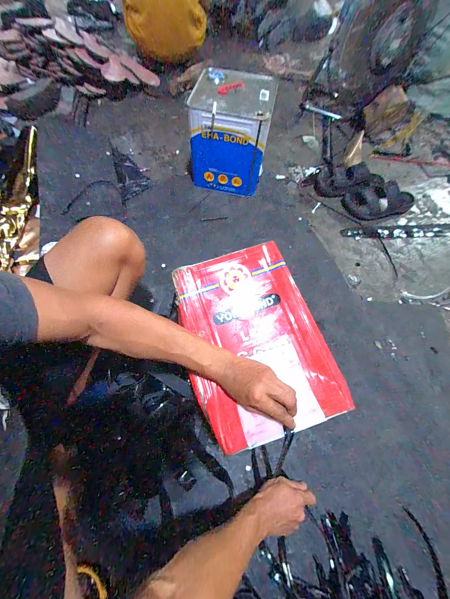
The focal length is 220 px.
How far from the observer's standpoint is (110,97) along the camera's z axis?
3.227 ft

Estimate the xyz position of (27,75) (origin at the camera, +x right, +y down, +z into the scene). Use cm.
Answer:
(-86.5, -98.8, 93.3)

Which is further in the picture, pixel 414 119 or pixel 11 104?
pixel 414 119

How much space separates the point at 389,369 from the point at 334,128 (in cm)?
103.8

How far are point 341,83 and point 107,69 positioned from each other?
106.4 centimetres

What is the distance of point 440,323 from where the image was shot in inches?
27.67

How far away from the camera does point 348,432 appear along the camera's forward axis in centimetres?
56.5

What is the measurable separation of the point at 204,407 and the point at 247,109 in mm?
731

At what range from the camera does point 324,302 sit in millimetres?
676

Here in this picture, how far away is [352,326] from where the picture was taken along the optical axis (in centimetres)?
66.3

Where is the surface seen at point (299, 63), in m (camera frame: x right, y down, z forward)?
(0.401, -1.269, 1.150)

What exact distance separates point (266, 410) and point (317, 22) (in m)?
1.93

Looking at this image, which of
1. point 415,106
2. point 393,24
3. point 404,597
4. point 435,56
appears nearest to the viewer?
point 404,597

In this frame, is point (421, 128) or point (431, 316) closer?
point (431, 316)

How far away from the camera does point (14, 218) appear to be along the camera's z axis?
654mm

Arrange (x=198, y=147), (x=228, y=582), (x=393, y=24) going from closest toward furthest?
(x=228, y=582), (x=198, y=147), (x=393, y=24)

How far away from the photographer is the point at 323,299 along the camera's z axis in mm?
678

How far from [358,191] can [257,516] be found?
1.00 meters

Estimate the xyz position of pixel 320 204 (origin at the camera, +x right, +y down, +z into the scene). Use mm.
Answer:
(354, -353, 814)

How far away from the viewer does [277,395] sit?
340mm

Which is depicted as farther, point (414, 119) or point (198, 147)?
point (414, 119)

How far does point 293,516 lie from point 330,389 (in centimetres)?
27.2

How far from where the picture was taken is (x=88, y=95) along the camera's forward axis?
37.74 inches
